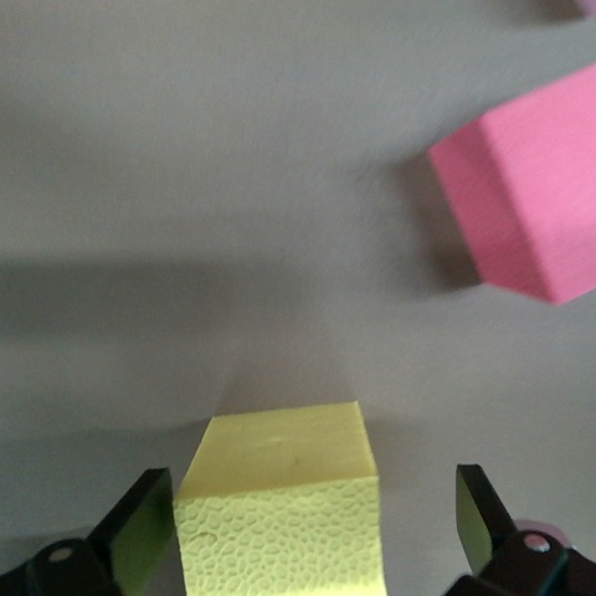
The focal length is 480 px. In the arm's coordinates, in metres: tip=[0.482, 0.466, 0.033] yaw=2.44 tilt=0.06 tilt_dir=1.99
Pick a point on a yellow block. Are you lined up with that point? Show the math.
Yellow block: pixel (282, 517)
Spot straight below the gripper: (315, 474)
Offset right in the picture ≈ -0.008 m
Offset up in the picture ≈ 0.004 m
Picture right, in the arm's axes = (cos(yaw), sin(yaw)) = (cos(2.44), sin(2.44)) = (-0.764, 0.645)
Picture up, in the arm's axes = (-sin(yaw), cos(yaw)) = (-0.645, -0.764)
Move = offset right · picture right + offset up · picture up = -0.008 · (-0.764, 0.645) + 0.004 · (-0.645, -0.764) = (0.004, -0.008) m
Target = tip + move = (0.482, 0.466) + (0.004, -0.008) = (0.486, 0.458) m
Distance to move = √(0.004² + (-0.008)²) = 0.009 m
Lined up (within 0.02 m)? 0.009 < 0.02, so yes
